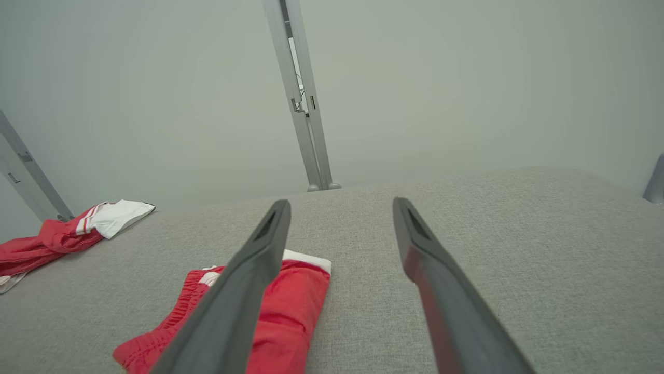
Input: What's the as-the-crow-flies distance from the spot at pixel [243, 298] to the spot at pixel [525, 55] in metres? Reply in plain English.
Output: About 0.780 m, straight-line.
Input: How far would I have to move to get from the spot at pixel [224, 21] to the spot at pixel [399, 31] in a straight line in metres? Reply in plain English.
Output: About 0.423 m.
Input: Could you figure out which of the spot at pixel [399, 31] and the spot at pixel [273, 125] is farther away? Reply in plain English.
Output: The spot at pixel [273, 125] is further.
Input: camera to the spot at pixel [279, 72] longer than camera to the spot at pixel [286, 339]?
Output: Yes.
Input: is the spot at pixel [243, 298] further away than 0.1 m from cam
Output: No.
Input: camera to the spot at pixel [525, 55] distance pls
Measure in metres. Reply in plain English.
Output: I'd estimate 0.585 m.
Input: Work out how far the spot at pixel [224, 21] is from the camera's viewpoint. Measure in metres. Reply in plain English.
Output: I'd estimate 0.618 m.
